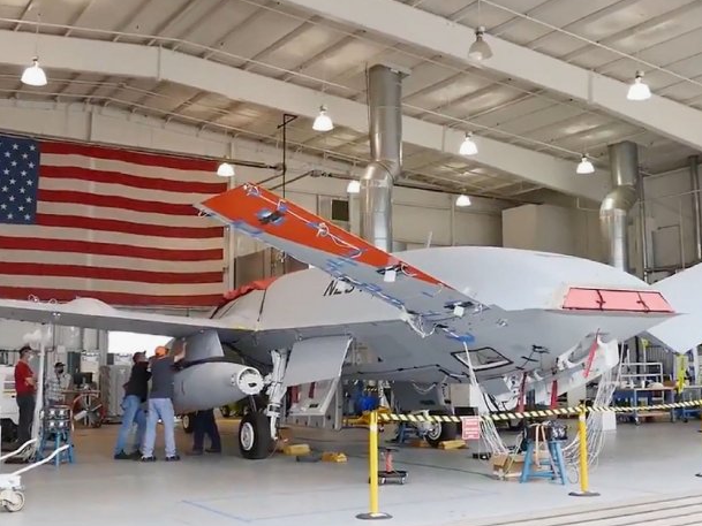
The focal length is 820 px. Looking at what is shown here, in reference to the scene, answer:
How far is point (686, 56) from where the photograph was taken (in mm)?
14634

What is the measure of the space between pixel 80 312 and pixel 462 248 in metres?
4.75

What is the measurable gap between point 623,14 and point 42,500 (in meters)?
11.1

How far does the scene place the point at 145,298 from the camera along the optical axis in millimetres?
18733

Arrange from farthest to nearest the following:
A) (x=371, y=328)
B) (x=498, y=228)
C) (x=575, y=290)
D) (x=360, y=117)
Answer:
(x=498, y=228)
(x=360, y=117)
(x=371, y=328)
(x=575, y=290)

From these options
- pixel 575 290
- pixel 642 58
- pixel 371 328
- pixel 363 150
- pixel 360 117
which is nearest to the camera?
pixel 575 290

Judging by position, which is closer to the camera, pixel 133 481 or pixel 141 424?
pixel 133 481

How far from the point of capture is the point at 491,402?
9318mm

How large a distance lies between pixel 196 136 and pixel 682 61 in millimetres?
11703

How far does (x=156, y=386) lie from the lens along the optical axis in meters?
10.1

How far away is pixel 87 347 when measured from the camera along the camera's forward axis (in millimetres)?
20162

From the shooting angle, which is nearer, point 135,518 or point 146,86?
point 135,518

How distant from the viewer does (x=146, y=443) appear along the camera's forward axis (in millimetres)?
10159

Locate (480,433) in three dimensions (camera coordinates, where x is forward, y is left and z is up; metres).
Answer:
(7.83, -1.23, -1.63)

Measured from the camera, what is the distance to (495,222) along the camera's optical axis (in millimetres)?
25970

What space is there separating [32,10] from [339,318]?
27.1ft

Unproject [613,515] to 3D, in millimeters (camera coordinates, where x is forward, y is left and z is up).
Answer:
(6286, -2016, -1936)

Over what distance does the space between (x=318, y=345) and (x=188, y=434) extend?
6.17 m

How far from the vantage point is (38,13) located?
45.2 ft

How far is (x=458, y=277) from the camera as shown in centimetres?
821

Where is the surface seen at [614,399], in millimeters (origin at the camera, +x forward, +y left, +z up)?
(18175, -5855, -3043)

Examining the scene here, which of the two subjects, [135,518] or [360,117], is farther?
[360,117]

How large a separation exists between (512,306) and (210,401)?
4.37 meters
